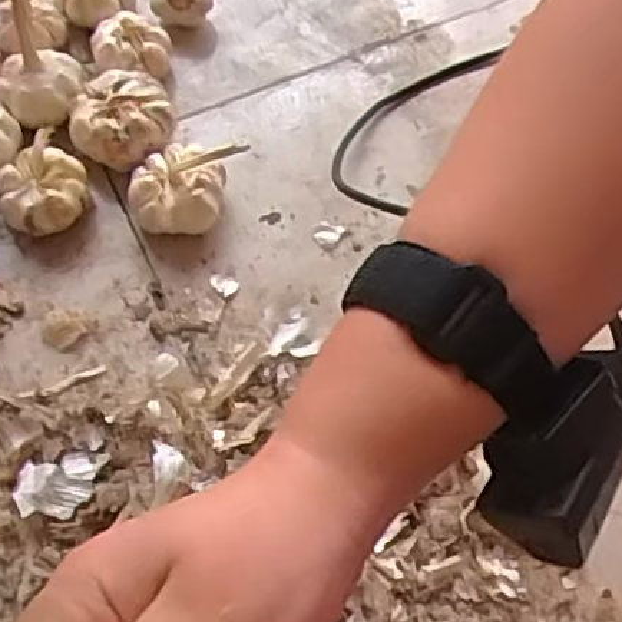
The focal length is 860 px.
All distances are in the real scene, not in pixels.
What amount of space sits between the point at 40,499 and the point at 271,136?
26.8cm

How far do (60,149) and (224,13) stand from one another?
0.532ft

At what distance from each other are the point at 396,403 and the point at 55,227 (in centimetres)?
32.5

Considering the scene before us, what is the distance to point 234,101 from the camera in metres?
0.57

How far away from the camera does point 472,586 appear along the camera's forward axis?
0.45 m

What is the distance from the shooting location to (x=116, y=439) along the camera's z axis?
459 mm

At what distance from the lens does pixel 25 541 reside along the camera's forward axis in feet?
1.43

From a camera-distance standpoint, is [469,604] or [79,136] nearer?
[469,604]

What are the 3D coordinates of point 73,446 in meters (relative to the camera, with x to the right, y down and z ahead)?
(-0.129, 0.074, 0.458)

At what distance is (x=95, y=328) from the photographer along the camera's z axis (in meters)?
0.49

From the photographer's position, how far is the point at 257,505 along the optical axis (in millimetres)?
222

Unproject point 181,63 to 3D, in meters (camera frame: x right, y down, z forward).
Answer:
(-0.088, -0.167, 0.586)

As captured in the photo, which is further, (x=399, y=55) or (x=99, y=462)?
(x=399, y=55)

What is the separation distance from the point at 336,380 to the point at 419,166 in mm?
345

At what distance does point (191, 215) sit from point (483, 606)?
26.7 centimetres

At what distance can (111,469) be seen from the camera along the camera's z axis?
0.46 metres

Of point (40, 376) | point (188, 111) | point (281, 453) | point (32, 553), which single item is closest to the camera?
point (281, 453)

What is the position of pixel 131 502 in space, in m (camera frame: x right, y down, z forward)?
(-0.092, 0.098, 0.432)

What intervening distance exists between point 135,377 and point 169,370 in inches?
0.80

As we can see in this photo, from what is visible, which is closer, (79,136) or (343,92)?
(79,136)

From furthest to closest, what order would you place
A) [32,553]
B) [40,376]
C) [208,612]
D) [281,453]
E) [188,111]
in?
[188,111] → [40,376] → [32,553] → [281,453] → [208,612]

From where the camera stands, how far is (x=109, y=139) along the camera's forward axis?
51.1 centimetres

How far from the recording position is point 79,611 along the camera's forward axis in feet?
0.69
